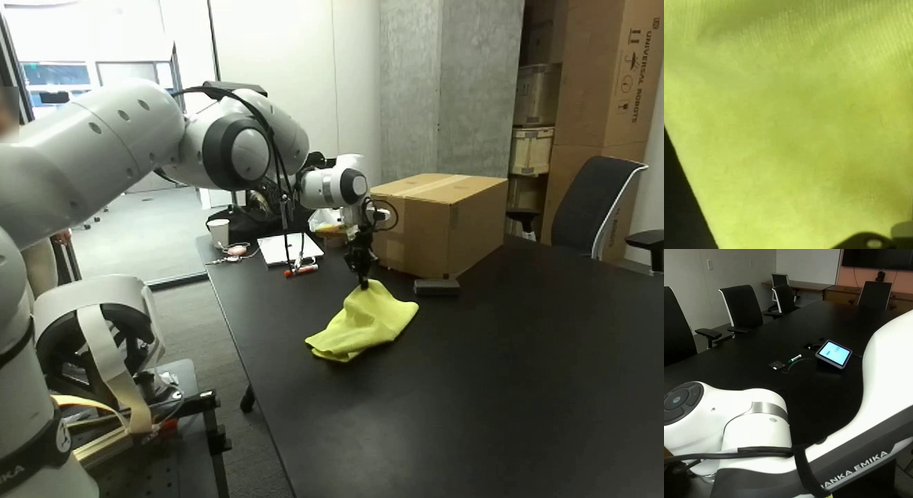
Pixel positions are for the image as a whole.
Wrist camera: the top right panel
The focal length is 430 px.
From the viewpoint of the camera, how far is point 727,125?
0.174m

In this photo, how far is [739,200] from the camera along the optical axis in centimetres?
18.4

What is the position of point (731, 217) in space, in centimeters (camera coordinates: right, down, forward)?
(-2.4, 4.0, 18.8)

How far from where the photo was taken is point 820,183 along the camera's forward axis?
16.7 cm

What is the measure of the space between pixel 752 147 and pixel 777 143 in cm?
1.1

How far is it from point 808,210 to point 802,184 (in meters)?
0.012

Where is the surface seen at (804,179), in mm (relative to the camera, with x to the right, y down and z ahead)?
(7, 22, 169)

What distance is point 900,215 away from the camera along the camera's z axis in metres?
0.161

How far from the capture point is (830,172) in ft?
0.536

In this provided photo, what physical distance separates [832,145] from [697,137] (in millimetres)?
56

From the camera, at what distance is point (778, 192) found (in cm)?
17.6

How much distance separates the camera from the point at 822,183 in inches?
6.57

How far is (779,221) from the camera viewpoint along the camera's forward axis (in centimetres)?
18.1

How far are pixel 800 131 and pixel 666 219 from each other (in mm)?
163
